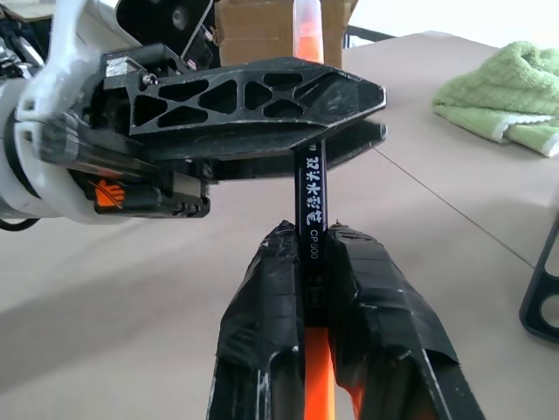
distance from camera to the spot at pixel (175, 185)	0.109m
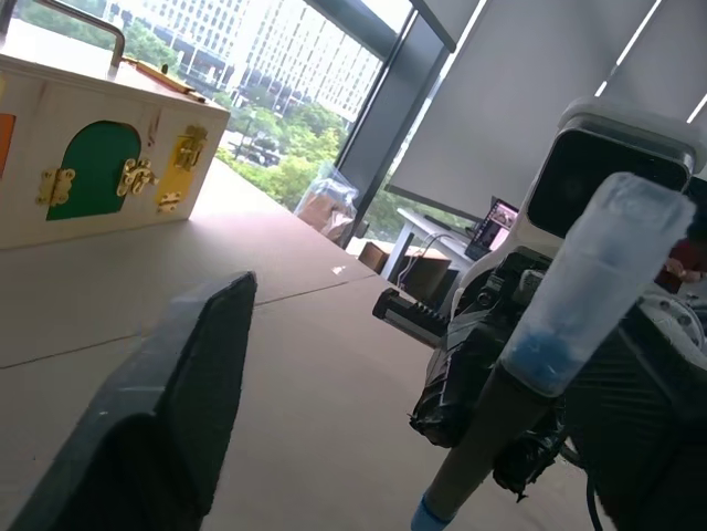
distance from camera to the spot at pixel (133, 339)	0.295m
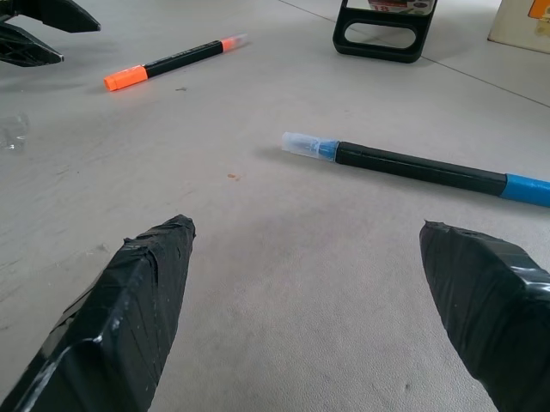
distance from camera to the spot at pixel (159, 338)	0.073m
